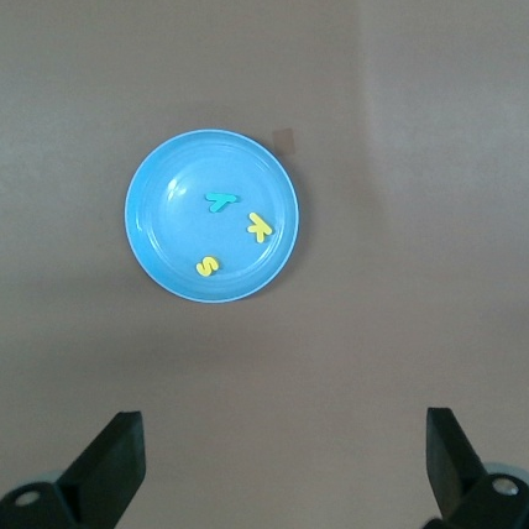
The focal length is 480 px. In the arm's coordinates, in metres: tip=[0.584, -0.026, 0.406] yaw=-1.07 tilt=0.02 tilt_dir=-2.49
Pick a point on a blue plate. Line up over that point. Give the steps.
Blue plate: at (178, 226)
Going straight down, the gripper lands at: (308, 253)
Gap right in the picture ≈ -0.153 m
Gap up in the picture ≈ 0.036 m
Picture right, in the arm's axes = (cos(yaw), sin(yaw)) = (cos(-1.07), sin(-1.07)) = (0.480, -0.877)
Picture up, in the arm's axes = (-sin(yaw), cos(yaw)) = (0.877, 0.480)
Move = gap right × picture right + gap up × picture up = -0.153 × (0.480, -0.877) + 0.036 × (0.877, 0.480) = (-0.042, 0.151) m
New position = tip + move = (0.584, -0.026) + (-0.042, 0.151) = (0.542, 0.125) m
Length of the move = √((-0.042)² + 0.151²) = 0.157 m
Lined up before the move (within 0.02 m)? 0.157 ≥ 0.02, so no
